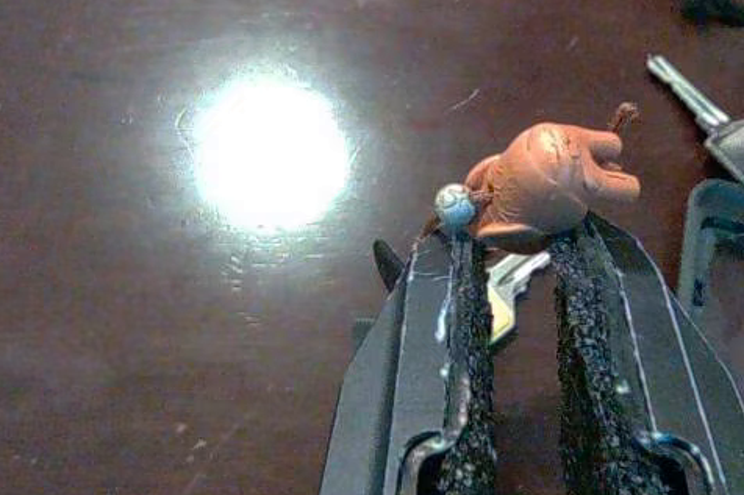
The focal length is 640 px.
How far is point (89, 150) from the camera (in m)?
0.15
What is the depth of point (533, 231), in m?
0.09
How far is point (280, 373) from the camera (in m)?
0.13
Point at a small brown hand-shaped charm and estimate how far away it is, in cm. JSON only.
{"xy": [557, 170], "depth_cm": 8.7}
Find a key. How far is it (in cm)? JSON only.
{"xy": [741, 146], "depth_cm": 16.8}
